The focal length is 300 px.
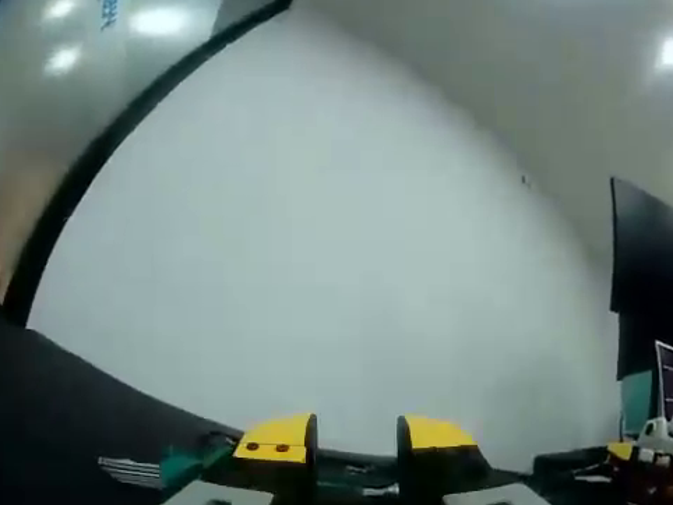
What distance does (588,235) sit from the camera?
1531 mm

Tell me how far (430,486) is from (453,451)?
1.9cm

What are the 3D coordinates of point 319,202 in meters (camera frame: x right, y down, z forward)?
(-0.048, -0.133, 0.789)

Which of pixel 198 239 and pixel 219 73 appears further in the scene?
pixel 219 73

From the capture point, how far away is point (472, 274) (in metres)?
0.966

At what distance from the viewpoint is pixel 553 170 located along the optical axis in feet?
4.493

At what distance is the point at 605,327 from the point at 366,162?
7.232 feet

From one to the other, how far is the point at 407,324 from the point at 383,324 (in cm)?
7.9

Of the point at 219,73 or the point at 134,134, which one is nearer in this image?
the point at 134,134

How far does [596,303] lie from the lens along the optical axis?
151.3 cm

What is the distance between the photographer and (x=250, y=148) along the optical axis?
2.474 ft

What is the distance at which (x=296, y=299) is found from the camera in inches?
26.71

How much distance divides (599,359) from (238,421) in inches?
88.49

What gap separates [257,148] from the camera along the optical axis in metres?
0.765

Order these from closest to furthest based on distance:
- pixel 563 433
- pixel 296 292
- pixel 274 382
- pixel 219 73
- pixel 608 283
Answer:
pixel 274 382 → pixel 296 292 → pixel 219 73 → pixel 563 433 → pixel 608 283

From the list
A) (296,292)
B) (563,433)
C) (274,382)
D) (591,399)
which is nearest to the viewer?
(274,382)

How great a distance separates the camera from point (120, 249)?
532mm

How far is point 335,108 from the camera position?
94.2 centimetres

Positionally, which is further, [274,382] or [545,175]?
[545,175]

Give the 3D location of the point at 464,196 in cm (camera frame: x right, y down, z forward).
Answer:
(49.9, -23.5, 108.6)

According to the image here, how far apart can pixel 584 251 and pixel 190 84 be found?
244.7 cm

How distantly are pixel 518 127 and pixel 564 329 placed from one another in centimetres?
113.4

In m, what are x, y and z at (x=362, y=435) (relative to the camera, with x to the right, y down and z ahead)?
(0.055, 0.449, 0.625)
